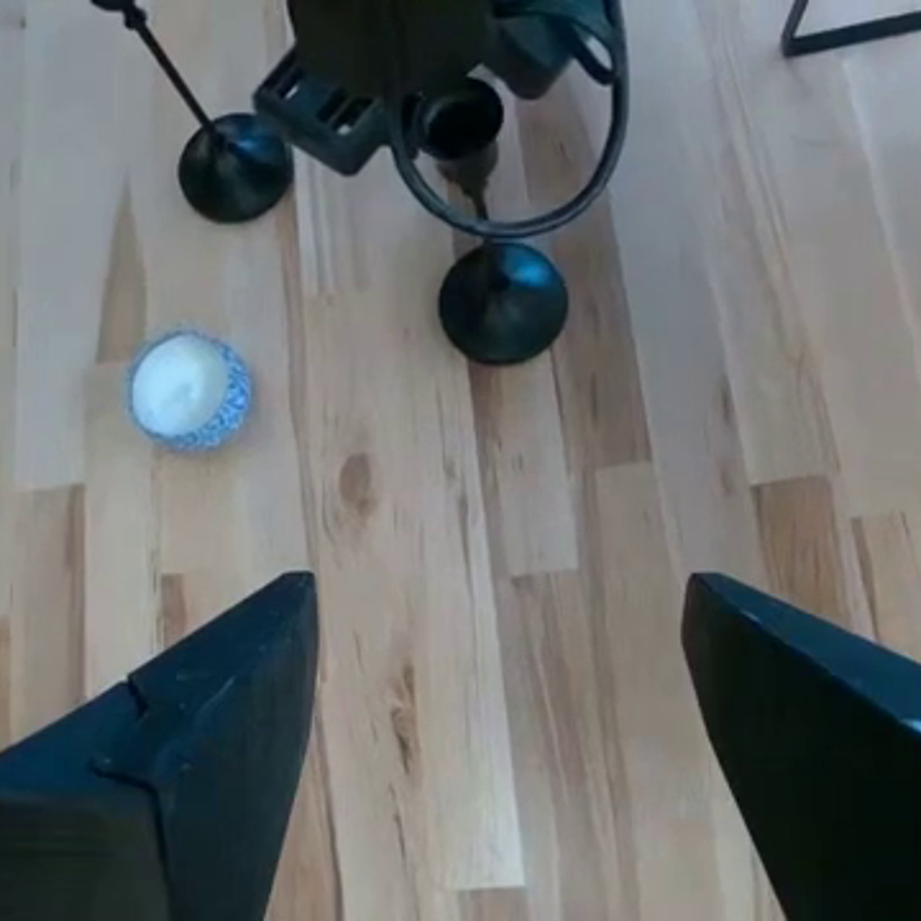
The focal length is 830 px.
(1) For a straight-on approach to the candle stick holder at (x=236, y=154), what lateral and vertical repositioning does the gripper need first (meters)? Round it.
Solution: That's 0.13 m to the left and 0.06 m up.
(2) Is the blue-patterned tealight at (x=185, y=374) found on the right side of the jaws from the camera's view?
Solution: no
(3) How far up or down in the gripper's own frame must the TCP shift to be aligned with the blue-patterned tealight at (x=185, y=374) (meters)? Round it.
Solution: The TCP, moving up or down in the end effector's frame to center on the blue-patterned tealight at (x=185, y=374), needs to go 0.05 m down.
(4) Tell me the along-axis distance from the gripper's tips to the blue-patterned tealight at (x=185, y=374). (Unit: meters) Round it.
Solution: It's 0.33 m.
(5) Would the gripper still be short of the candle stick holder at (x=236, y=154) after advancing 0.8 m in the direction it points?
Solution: no
